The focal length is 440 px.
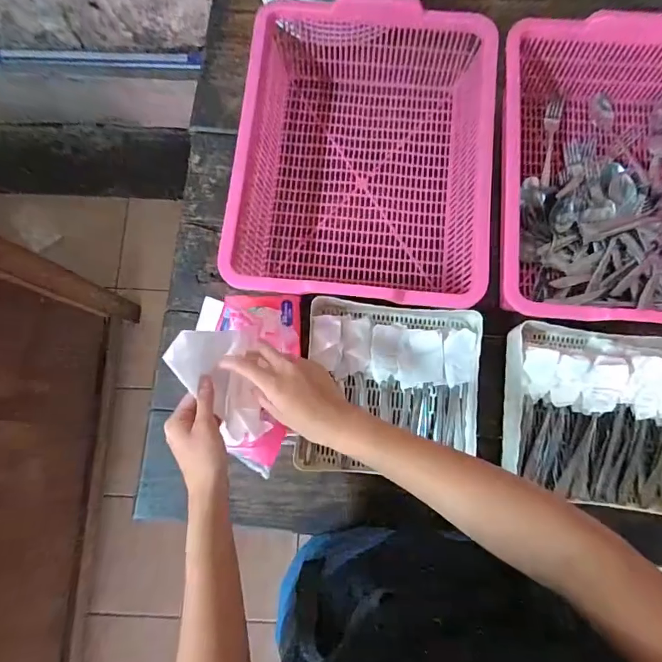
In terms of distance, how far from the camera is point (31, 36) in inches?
47.31

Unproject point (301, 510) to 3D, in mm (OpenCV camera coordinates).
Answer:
(-37, 228, 562)

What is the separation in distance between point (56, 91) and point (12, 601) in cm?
136.9

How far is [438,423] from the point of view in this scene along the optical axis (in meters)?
0.56

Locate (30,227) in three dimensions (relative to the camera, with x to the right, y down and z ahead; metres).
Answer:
(-0.861, -0.297, 1.283)

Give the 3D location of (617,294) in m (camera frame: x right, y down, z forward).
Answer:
(0.371, -0.047, 0.563)

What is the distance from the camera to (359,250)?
61.4 centimetres

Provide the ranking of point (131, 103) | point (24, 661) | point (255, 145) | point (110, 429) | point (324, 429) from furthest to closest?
point (131, 103)
point (110, 429)
point (24, 661)
point (255, 145)
point (324, 429)

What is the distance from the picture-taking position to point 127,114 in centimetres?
142.4

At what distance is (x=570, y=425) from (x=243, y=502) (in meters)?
0.42

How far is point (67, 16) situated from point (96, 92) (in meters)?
0.23

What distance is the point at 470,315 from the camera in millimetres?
540

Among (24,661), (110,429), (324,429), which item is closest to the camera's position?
(324,429)

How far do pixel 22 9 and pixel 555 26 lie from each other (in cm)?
130.0

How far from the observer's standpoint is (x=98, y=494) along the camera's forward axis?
46.21 inches

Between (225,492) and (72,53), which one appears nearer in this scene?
(225,492)

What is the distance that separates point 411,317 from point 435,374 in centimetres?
7.8

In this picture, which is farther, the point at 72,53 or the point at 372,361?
the point at 72,53

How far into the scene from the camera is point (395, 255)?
0.61m

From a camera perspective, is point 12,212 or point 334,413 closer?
point 334,413

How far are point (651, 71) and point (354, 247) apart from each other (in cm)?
44.9

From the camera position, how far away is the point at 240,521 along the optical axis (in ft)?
1.86

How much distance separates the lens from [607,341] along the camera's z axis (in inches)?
21.27
